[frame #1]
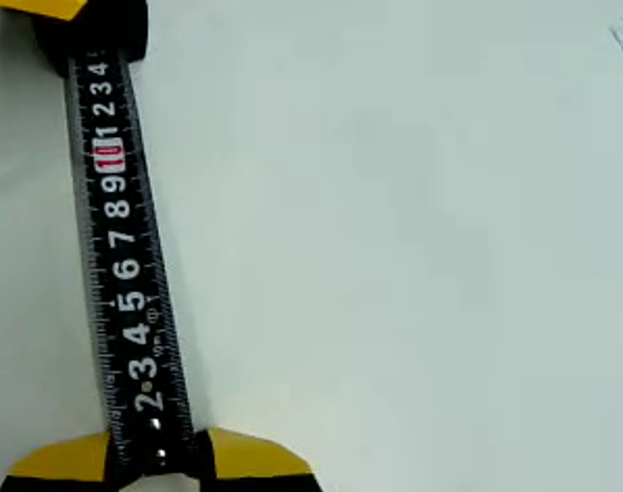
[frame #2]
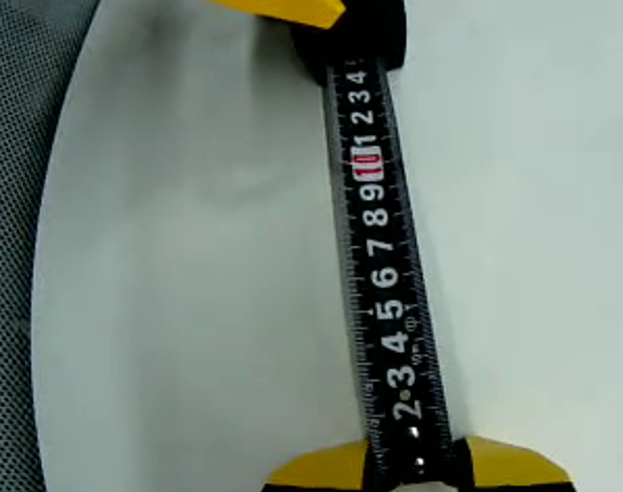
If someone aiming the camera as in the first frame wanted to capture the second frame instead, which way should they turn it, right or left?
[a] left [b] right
[a]
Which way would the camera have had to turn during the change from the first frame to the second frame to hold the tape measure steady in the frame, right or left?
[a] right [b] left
[a]
